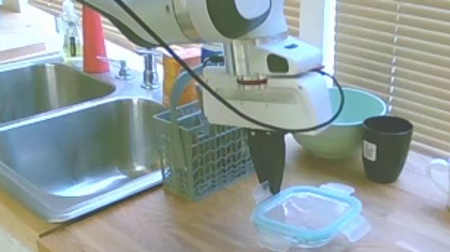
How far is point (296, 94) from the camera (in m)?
0.712
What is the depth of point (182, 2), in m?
0.617
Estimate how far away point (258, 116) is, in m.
0.769
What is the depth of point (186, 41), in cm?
66.4
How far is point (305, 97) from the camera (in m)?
0.699
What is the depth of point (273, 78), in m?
0.714
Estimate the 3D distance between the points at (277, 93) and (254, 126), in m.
0.074
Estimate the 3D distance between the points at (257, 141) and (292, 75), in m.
0.135
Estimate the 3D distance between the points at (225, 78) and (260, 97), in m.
0.062
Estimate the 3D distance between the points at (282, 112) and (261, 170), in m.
0.108
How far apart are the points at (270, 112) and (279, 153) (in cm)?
6.7
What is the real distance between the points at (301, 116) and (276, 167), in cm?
10.4
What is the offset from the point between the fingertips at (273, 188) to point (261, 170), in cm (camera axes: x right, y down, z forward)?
-1.7, -2.5, -1.4
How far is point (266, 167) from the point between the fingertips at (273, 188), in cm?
3.6
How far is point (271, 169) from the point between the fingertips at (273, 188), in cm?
3.8
